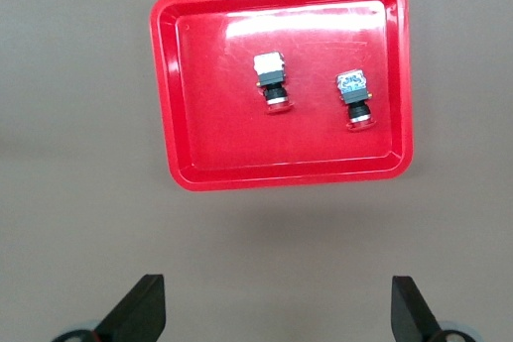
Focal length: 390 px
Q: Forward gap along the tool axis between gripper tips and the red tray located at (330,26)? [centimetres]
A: Roughly 37.8 cm
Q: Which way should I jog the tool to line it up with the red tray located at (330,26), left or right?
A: Right
